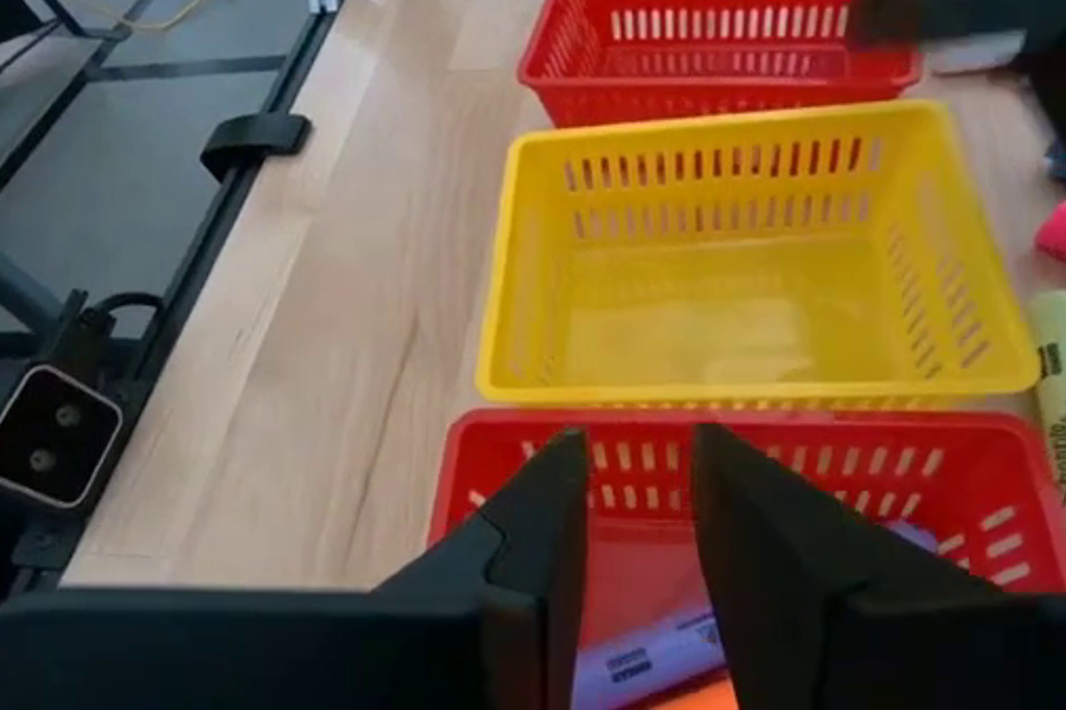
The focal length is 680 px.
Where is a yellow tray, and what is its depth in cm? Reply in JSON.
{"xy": [748, 258], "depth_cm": 27.5}
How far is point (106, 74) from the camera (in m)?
2.037
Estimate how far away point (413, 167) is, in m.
0.341
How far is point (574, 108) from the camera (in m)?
0.277
